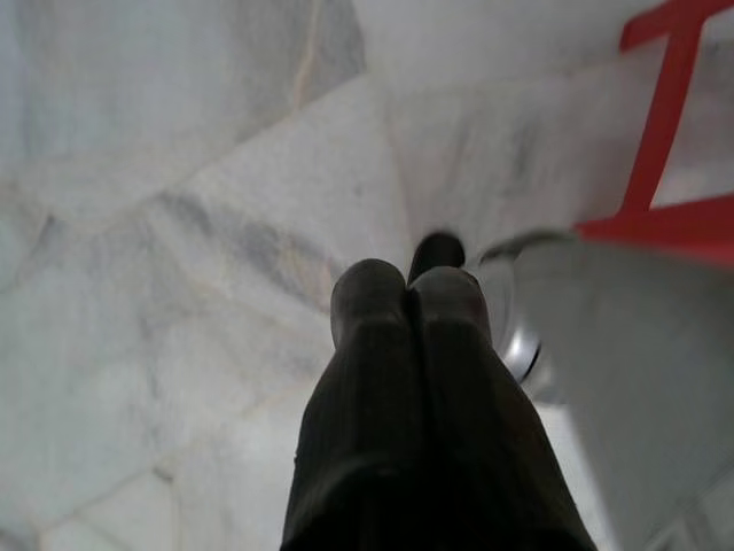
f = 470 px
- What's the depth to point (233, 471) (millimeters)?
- Roughly 650 millimeters
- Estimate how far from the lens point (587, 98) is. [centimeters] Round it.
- Roughly 59 centimeters
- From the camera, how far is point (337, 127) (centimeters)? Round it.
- Roughly 60 centimeters
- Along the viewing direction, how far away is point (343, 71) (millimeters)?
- Roughly 591 millimeters
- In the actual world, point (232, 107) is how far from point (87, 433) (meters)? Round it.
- Roughly 0.49 meters
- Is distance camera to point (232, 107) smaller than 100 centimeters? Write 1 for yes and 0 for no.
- 1
